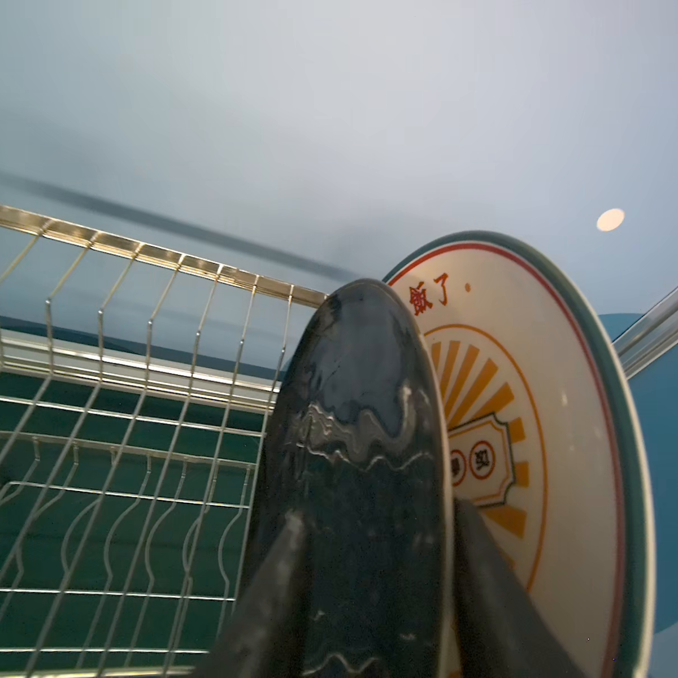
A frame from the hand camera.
how far the black plate seen at x=355, y=412 from gripper fingers
[millimetres]
Answer:
36 mm
